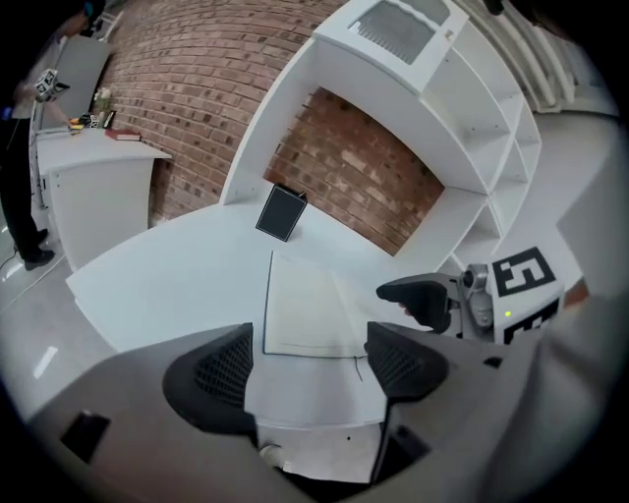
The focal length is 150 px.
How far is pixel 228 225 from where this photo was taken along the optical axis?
0.301 m

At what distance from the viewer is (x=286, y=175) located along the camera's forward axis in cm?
60.1

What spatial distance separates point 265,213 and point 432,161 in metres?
0.649

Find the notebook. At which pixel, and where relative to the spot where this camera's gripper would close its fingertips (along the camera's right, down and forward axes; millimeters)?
(305,309), offset (-22, 41, 120)

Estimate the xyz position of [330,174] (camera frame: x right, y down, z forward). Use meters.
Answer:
(0.073, -0.334, 0.597)

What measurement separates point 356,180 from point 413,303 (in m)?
0.576

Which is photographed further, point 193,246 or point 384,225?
point 384,225

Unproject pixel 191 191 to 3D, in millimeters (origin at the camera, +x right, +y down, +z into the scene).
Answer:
(-641, -317, 616)

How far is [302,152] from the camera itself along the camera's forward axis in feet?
1.830

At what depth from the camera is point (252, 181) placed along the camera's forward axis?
0.461 m

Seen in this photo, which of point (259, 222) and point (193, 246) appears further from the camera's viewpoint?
point (259, 222)

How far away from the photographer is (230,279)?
198 mm

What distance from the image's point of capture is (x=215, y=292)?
169mm

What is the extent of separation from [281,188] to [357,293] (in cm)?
31.5

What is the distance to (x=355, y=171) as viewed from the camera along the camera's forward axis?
1.929ft

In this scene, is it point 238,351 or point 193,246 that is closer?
point 238,351

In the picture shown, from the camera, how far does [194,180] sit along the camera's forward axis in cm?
59.2

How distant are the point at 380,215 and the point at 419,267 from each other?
30.1 cm
